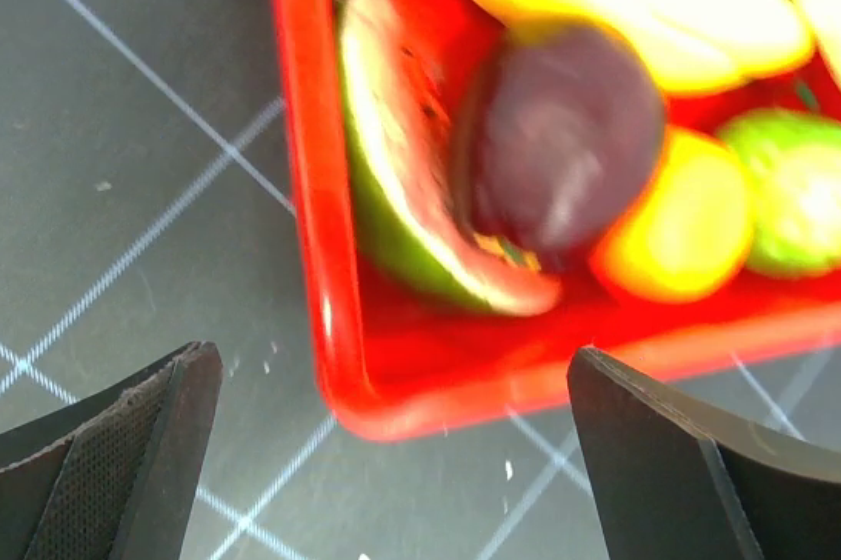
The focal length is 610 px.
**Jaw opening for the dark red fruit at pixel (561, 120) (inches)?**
3 in.

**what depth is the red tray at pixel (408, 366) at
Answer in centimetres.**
21 cm.

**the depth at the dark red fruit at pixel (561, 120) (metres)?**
0.19 m.

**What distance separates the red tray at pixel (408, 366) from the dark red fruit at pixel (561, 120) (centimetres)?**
9 cm.

